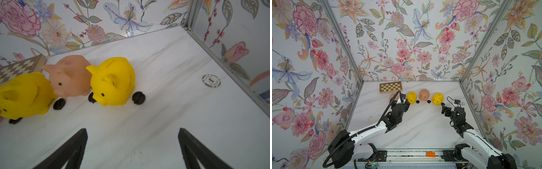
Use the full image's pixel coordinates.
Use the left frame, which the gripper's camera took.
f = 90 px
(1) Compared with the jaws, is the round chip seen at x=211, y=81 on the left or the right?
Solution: The answer is right.
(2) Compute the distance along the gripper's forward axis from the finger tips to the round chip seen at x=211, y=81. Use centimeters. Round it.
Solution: 17 centimeters from the fingertips.
